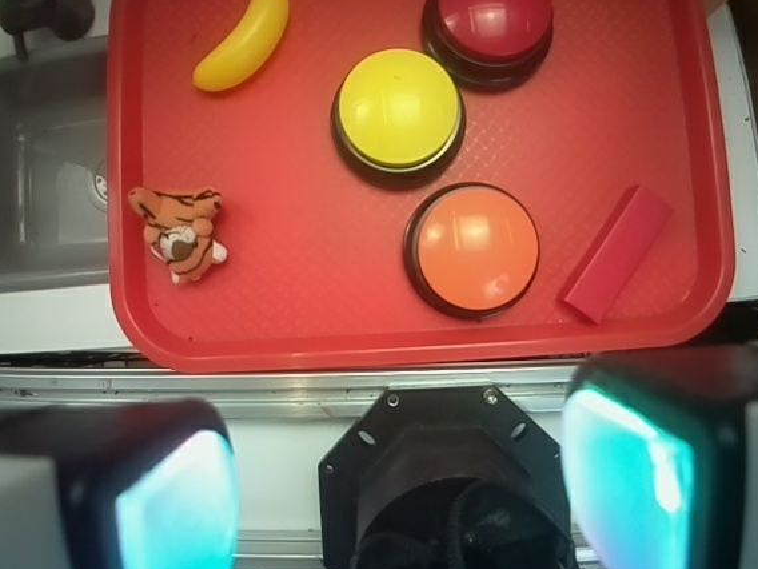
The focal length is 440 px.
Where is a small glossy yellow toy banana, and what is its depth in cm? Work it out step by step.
Position in the image: (242, 34)
Opposite edges: (232, 31), (268, 57)
Size in pixels = √((268 − 232)² + (57 − 31)²) = 44 px
Actual size ≈ 2.8 cm
Depth = focal length × actual size ÷ size in pixels = 440 × 2.8 ÷ 44 = 28.0 cm
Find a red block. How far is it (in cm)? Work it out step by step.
Position in the image: (615, 251)
Opposite edges: (581, 312), (657, 197)
Size in pixels = √((657 − 581)² + (312 − 197)²) = 138 px
Actual size ≈ 9.7 cm
Depth = focal length × actual size ÷ size in pixels = 440 × 9.7 ÷ 138 = 30.9 cm
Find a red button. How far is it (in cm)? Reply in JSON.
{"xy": [493, 12], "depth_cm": 27.1}
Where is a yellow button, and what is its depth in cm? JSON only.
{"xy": [397, 110], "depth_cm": 27.1}
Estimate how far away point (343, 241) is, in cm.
29.9
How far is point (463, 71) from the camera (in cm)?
29.2
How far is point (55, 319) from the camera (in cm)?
30.2
